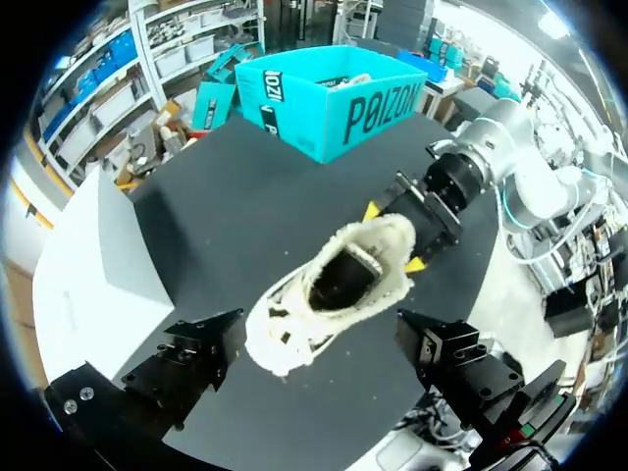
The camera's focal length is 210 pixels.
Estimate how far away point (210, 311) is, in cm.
25.1
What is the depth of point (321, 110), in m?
0.27
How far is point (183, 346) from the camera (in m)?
0.06
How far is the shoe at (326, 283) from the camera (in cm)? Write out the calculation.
Actual size: about 7.2 cm
Edge pixels: (311, 261), (354, 323)
Apparent size = sqrt((354 - 311)^2 + (323 - 261)^2) = 75 px
Depth = focal length * actual size / apparent size = 210 * 7.2 / 75 = 20.2 cm
